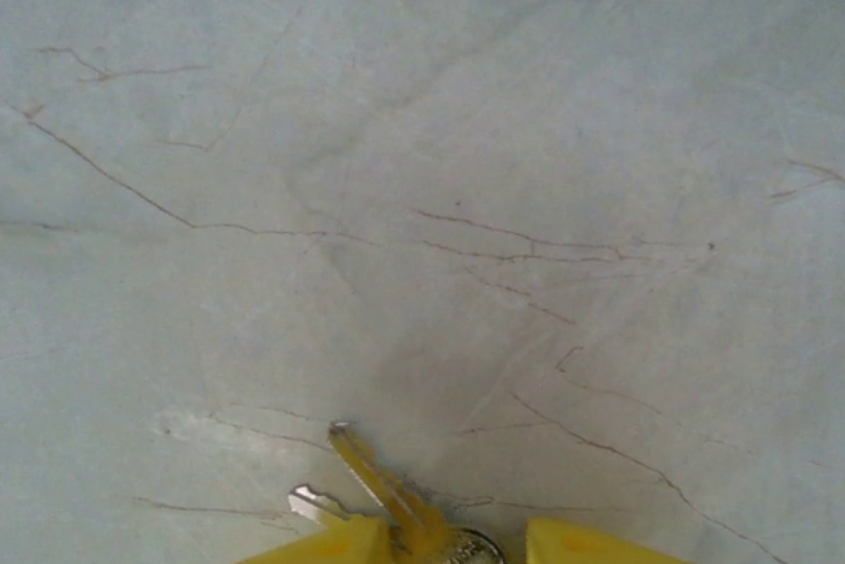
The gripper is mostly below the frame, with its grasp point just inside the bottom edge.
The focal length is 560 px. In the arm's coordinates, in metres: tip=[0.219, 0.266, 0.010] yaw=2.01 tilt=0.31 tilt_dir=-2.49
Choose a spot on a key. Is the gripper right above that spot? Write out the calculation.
Key: at (385, 486)
Where the gripper would land: (454, 544)
Gap right in the picture ≈ -0.011 m
Gap up in the picture ≈ 0.010 m
Picture right, in the arm's axes = (cos(yaw), sin(yaw)) = (cos(2.01), sin(2.01)) = (-0.425, 0.905)
Picture up, in the arm's axes = (-sin(yaw), cos(yaw)) = (-0.905, -0.425)
Move = gap right × picture right + gap up × picture up = -0.011 × (-0.425, 0.905) + 0.010 × (-0.905, -0.425) = (-0.004, -0.014) m
Target = tip + move = (0.219, 0.266) + (-0.004, -0.014) = (0.215, 0.252) m
Length of the move = √((-0.004)² + (-0.014)²) = 0.015 m
Lined up (within 0.02 m)? 0.015 < 0.02, so yes
